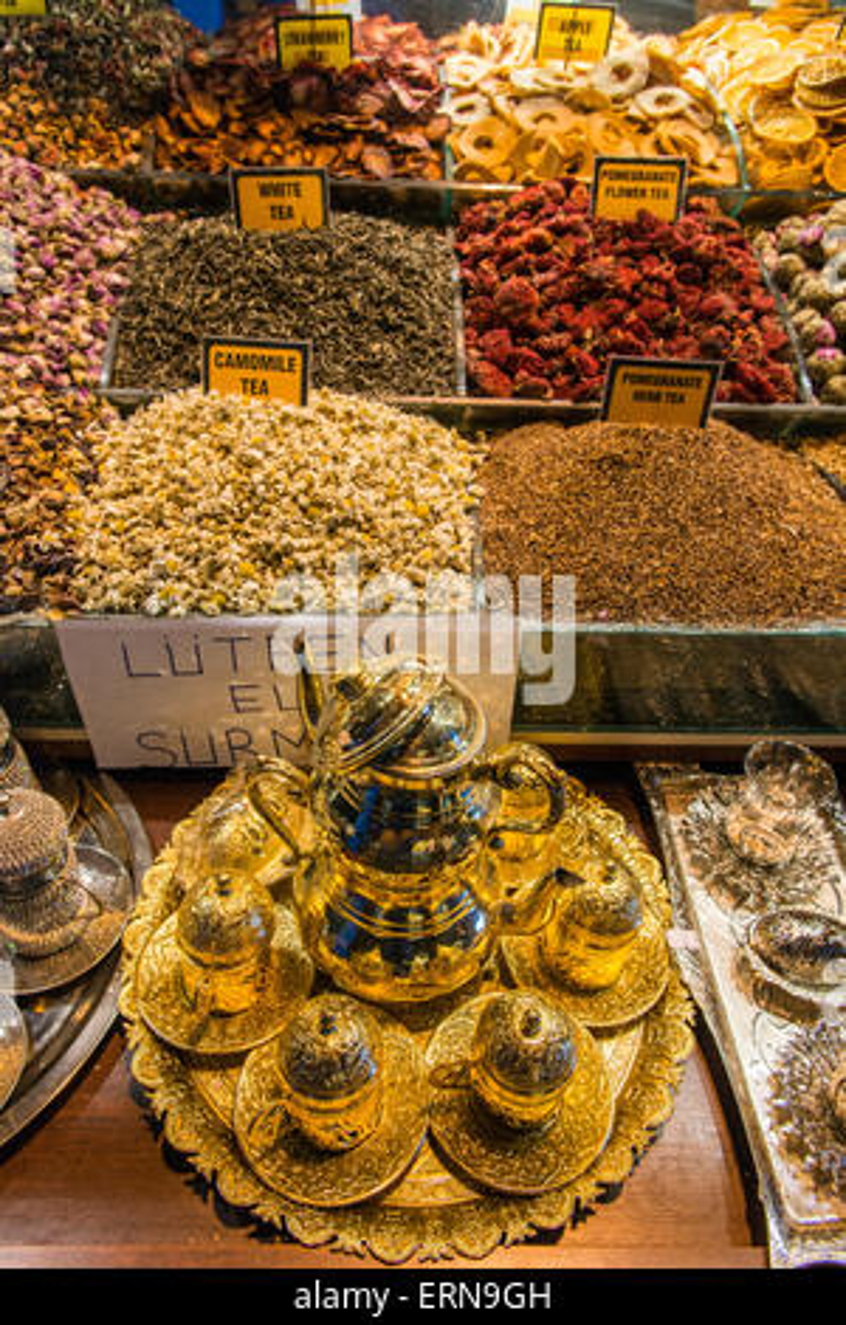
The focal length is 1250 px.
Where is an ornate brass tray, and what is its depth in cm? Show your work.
Location: (427, 1182)
Endpoints: (167, 1131), (681, 1075)
Size in the image = √((681 − 167)² + (1131 − 1075)²) = 517 px
Real size ≈ 31.9 cm
Depth = focal length × real size ÷ size in the image = 1250 × 31.9 ÷ 517 = 77.1 cm
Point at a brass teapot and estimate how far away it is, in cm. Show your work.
Location: (407, 830)
Endpoints: (382, 661), (435, 996)
Size in the image = √((435 − 382)² + (996 − 661)²) = 339 px
Real size ≈ 21.1 cm
Depth = focal length × real size ÷ size in the image = 1250 × 21.1 ÷ 339 = 77.8 cm
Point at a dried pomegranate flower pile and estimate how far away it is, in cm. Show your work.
Location: (613, 297)
Endpoints: (463, 277), (779, 319)
Size in the image = √((779 − 463)² + (319 − 277)²) = 319 px
Real size ≈ 33.2 cm
Depth = focal length × real size ÷ size in the image = 1250 × 33.2 ÷ 319 = 130.1 cm
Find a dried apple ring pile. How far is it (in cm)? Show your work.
Location: (573, 108)
Endpoints: (449, 94), (720, 125)
Size in the image = √((720 − 449)² + (125 − 94)²) = 273 px
Real size ≈ 33.3 cm
Depth = focal length × real size ÷ size in the image = 1250 × 33.3 ÷ 273 = 152.5 cm
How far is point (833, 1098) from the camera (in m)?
0.808
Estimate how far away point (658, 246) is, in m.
1.338
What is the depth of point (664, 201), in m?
1.354
